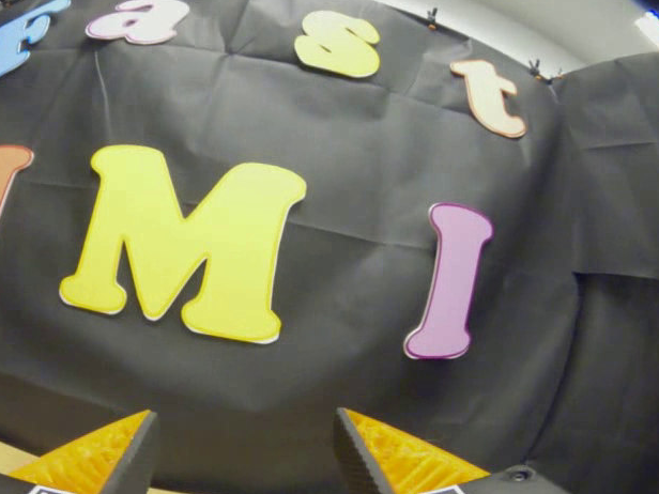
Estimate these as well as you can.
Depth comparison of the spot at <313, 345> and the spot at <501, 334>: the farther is the spot at <501, 334>.
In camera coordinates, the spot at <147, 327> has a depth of 46.7 cm.
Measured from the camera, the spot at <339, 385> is 54.3 cm away.
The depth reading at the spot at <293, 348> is 52.6 cm.
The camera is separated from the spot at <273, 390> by 51.2 cm.
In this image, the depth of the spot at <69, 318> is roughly 42.7 cm.
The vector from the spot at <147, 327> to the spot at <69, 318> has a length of 14.2 cm.
